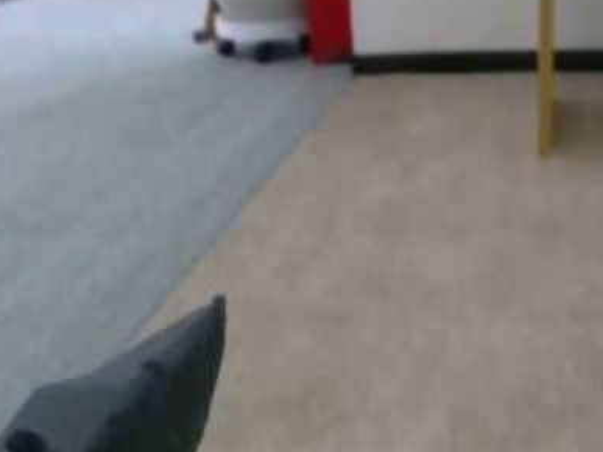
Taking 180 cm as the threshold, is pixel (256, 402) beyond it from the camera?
no
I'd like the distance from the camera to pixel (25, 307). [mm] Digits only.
1315
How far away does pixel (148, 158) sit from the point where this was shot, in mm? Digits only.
1913
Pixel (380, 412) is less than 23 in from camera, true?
no
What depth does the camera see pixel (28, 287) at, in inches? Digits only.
54.5
